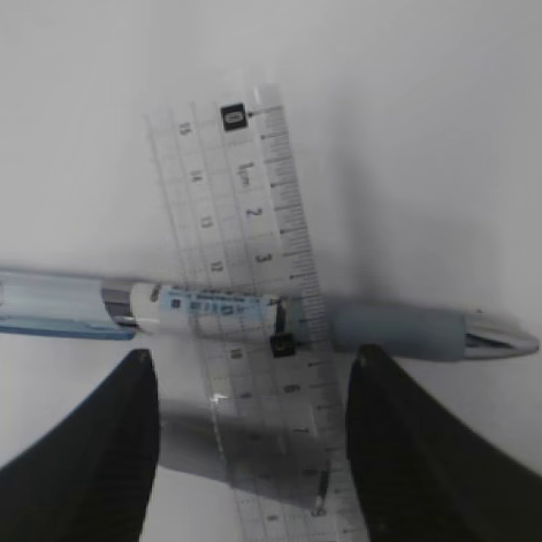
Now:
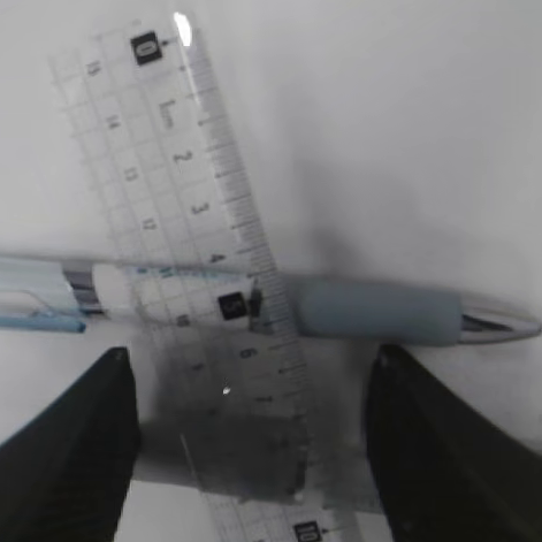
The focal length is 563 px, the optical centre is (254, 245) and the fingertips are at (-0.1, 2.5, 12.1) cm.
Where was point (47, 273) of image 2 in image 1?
[84, 290]
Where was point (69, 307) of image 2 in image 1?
[103, 320]
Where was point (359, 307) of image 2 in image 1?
[378, 326]
